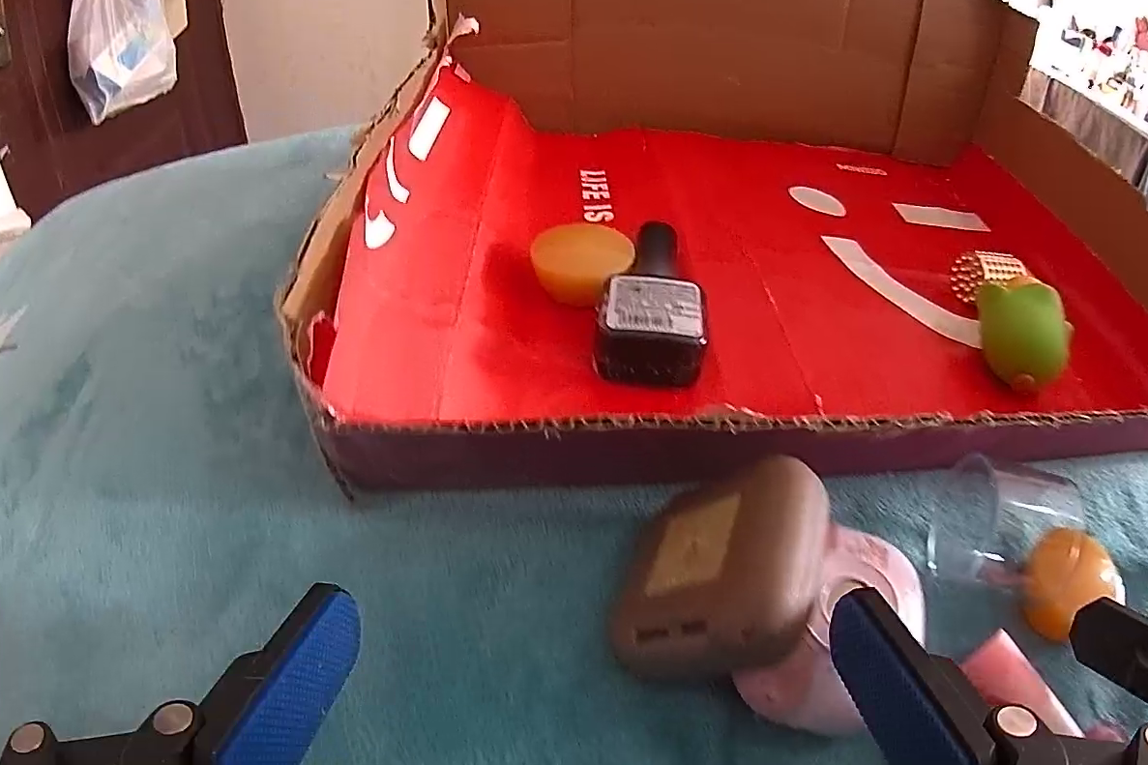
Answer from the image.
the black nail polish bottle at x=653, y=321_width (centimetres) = 3.3
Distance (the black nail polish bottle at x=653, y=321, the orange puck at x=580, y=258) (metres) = 0.045
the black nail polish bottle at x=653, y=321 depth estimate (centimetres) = 17.9
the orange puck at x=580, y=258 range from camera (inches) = 8.1
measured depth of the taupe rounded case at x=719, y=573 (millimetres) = 114
